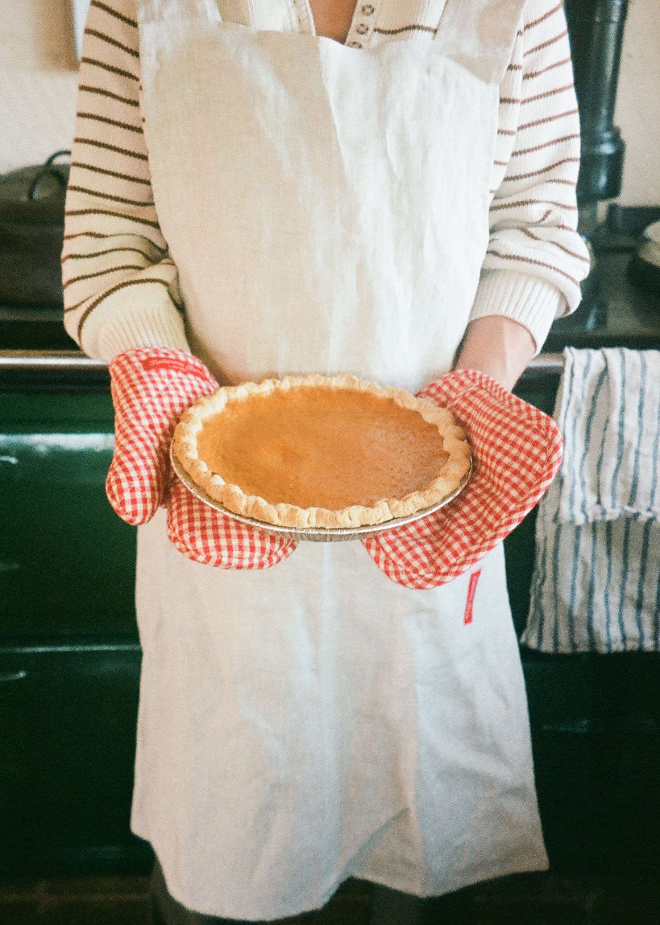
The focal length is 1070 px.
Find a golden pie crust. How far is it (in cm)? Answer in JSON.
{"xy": [321, 452], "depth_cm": 92.0}
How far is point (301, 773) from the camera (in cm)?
107.6
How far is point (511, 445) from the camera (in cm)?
86.0
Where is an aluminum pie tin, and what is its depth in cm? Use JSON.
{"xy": [311, 532], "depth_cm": 81.1}
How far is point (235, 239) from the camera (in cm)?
93.9
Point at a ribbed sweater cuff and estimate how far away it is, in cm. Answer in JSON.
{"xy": [519, 301], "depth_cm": 100.3}
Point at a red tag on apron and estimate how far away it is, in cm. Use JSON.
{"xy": [470, 597], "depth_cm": 104.8}
